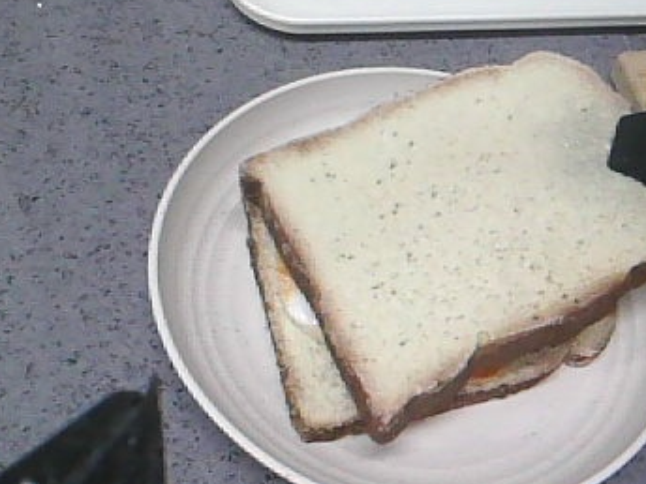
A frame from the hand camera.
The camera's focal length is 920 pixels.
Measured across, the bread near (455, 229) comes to 12.4 centimetres.
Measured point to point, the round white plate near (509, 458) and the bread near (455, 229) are 8.1 centimetres apart.
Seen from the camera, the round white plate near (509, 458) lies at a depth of 31.6 centimetres.
